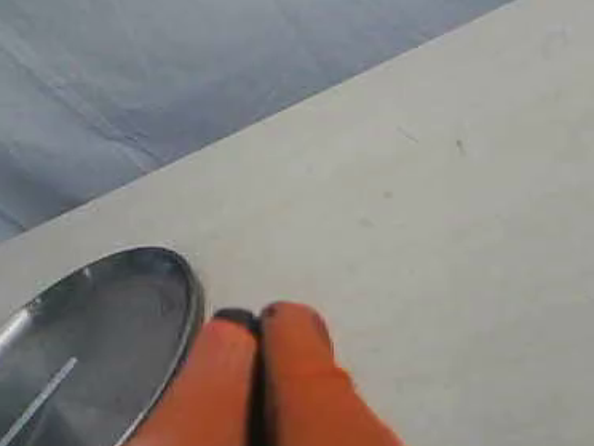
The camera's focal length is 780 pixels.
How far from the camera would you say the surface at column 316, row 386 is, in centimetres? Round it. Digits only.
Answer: 9
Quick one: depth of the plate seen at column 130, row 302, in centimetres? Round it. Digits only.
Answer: 60
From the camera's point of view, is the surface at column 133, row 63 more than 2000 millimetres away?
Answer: No
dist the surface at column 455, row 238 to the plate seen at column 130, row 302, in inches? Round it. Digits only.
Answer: 11
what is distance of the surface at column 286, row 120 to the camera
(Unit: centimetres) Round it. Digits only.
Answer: 71
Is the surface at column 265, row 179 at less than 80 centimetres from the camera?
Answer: Yes
